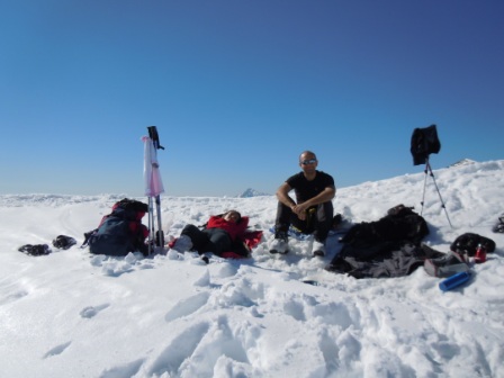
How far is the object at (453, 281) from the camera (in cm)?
300.0
